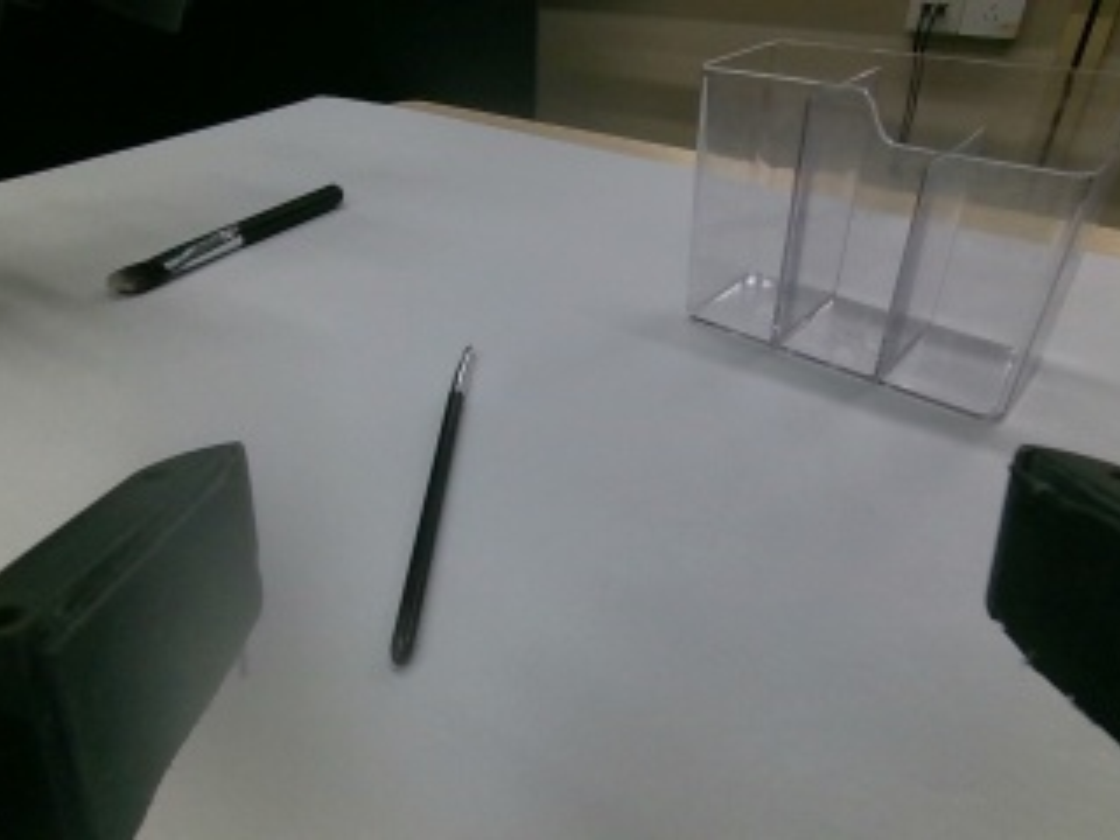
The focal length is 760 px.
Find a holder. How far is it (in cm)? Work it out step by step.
Position in the image: (904, 173)
Edge pixels: (694, 210), (1081, 248)
Size in pixels = √((1081 − 694)² + (248 − 210)²) = 389 px
True size ≈ 12.7 cm
Distance from the camera = focal length × true size / size in pixels = 760 × 12.7 / 389 = 24.8 cm
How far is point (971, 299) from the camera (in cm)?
24.0
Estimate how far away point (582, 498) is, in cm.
23.4
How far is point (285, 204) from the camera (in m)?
0.424
